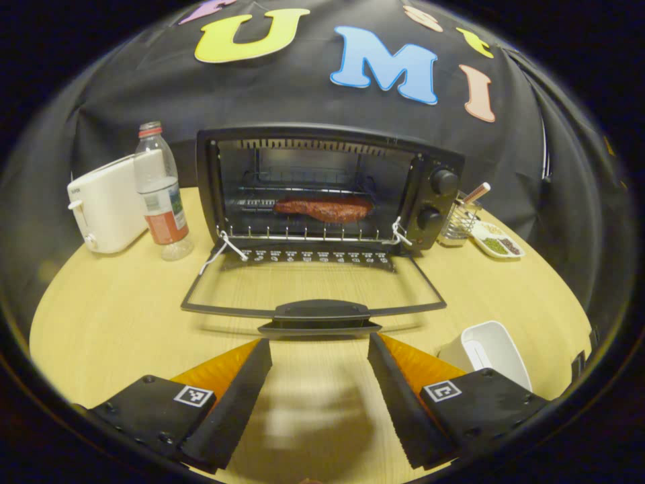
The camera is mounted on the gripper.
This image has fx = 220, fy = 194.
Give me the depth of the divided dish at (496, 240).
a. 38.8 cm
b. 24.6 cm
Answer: a.
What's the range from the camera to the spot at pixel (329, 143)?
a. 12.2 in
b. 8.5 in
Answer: b.
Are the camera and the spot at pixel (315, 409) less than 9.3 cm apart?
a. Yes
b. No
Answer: b.
